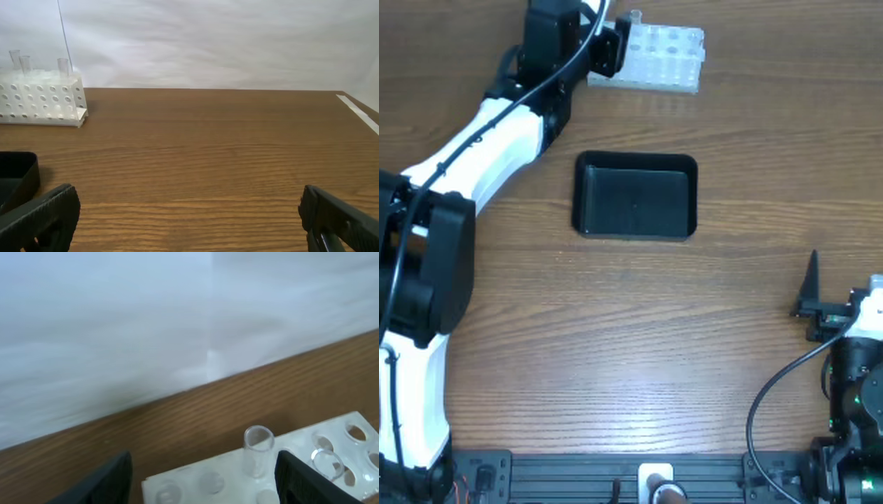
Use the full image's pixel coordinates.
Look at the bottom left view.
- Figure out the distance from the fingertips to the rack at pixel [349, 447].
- About 5.2 in.
